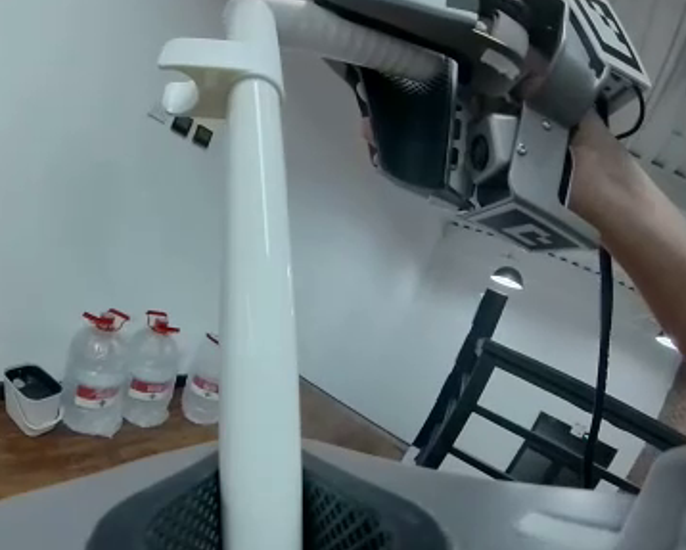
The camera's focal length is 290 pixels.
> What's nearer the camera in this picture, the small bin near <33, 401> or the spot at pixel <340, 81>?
The small bin near <33, 401>.
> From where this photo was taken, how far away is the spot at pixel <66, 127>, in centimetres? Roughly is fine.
About 65 centimetres.
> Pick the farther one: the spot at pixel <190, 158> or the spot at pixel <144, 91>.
The spot at pixel <190, 158>.
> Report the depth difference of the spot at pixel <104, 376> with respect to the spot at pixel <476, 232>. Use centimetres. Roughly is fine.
About -533 centimetres.
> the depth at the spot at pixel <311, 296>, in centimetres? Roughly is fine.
About 250 centimetres.
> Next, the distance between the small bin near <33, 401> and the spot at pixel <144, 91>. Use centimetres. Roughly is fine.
About 129 centimetres.
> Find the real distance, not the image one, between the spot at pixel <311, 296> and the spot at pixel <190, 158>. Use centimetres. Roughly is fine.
About 159 centimetres.
